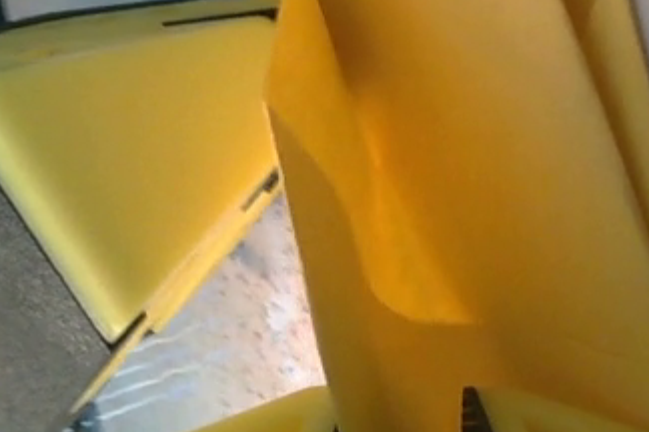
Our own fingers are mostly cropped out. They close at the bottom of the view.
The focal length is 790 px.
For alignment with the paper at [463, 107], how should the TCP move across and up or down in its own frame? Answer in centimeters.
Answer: Right: 0.6 centimeters / up: 3.5 centimeters.
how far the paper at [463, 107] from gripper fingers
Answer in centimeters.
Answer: 3.8 centimeters.
